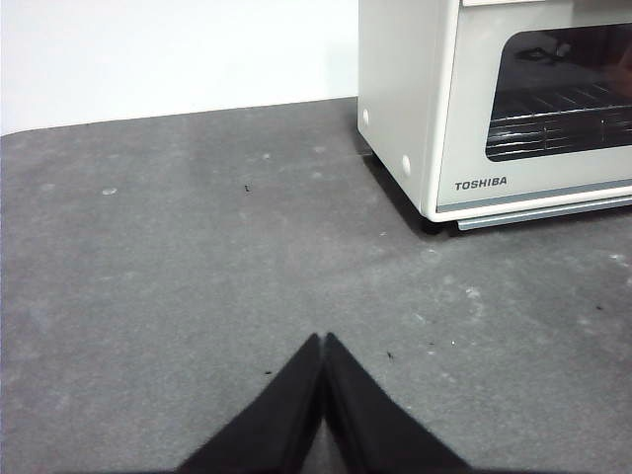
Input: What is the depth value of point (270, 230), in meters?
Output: Around 0.403 m
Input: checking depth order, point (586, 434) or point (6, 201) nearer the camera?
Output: Point (586, 434)
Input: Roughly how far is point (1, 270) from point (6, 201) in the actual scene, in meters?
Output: Around 0.140 m
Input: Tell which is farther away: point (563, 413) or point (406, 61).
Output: Point (406, 61)
